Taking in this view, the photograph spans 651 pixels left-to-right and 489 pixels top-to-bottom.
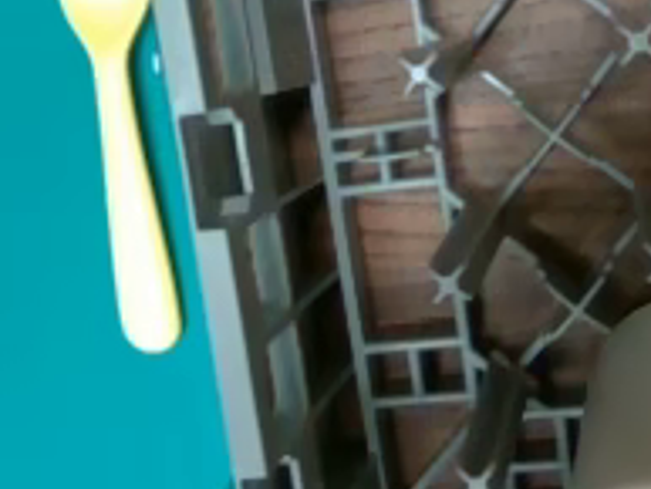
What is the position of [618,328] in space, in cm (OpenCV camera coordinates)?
(8.7, 2.5, 32.4)

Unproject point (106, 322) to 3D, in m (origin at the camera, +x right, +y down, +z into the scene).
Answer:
(-0.079, 0.028, 0.403)

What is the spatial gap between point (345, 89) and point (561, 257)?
0.09 meters

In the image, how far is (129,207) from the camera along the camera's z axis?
379 millimetres

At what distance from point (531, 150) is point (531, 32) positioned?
37mm

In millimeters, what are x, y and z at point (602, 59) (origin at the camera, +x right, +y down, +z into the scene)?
(85, -57, 331)

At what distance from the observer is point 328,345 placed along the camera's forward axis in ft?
1.16

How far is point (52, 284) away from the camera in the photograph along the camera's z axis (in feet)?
1.33

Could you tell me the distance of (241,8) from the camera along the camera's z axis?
0.30m

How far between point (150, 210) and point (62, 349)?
0.228 feet

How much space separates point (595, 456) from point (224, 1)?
0.498 ft

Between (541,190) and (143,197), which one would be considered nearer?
(541,190)

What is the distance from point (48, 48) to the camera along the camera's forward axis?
1.261 feet

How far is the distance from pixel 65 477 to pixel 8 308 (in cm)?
6.8

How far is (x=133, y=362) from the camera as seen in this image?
1.324ft

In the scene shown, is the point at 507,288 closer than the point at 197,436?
Yes

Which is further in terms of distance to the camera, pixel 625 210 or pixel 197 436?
pixel 197 436

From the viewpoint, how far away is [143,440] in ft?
1.34

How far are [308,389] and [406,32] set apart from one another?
0.378 ft

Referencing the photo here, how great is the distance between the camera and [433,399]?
363 millimetres

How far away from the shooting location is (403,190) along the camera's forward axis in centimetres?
35.2
